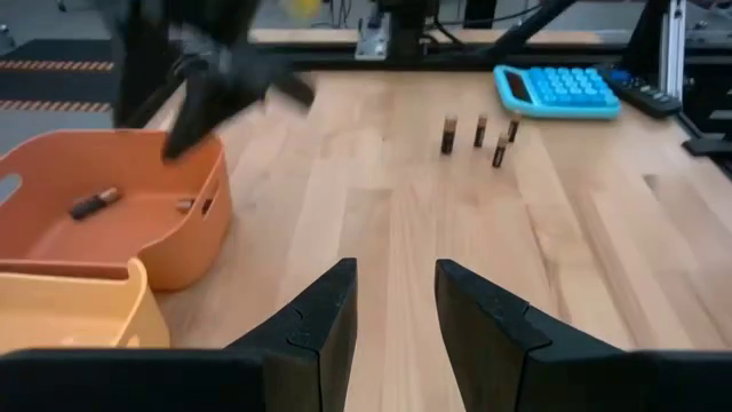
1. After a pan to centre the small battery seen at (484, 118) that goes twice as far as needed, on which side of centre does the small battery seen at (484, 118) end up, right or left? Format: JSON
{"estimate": "left"}
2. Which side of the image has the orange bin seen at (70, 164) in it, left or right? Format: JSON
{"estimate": "left"}
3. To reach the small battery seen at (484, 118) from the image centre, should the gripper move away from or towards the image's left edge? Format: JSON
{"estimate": "away from"}
